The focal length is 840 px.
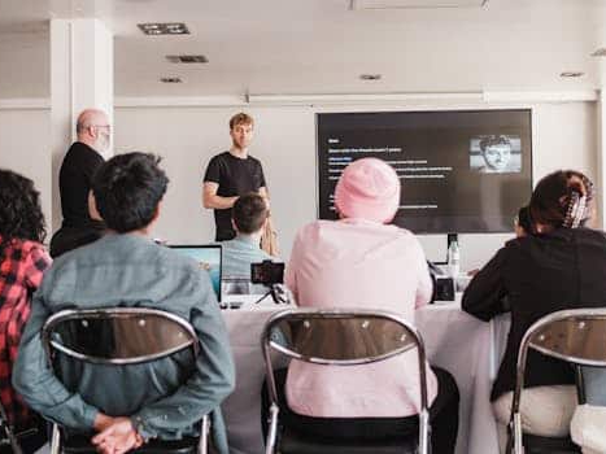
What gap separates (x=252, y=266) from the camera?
3.08m

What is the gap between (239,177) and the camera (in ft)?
20.0

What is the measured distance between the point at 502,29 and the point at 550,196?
14.0 ft

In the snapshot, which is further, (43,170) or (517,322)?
(43,170)

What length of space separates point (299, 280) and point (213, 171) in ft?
12.9

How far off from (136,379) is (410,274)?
754 millimetres

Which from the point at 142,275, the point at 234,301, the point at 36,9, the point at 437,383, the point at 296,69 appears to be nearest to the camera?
the point at 142,275

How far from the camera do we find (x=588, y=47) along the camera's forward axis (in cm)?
697

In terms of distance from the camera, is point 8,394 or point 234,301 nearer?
point 8,394

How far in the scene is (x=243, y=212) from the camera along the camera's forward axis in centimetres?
392

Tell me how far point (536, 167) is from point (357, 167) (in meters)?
7.65

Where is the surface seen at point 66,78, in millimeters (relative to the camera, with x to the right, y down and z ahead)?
(-1619, -1019, 5720)

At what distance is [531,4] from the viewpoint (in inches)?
217

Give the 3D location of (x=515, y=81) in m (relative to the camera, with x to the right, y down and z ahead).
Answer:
(2.20, -1.51, 8.67)

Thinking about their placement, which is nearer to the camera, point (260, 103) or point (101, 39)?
point (101, 39)

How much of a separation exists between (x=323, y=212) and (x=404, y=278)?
702 centimetres

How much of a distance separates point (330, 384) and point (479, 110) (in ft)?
24.3

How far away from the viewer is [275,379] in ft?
7.87

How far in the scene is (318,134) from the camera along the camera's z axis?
9214mm

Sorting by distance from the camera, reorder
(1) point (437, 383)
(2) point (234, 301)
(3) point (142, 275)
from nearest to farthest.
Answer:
(3) point (142, 275)
(1) point (437, 383)
(2) point (234, 301)

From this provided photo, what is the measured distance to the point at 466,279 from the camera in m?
4.16

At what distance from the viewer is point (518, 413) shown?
216 centimetres

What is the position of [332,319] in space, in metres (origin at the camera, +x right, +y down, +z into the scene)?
(0.07, 0.22, 1.99)
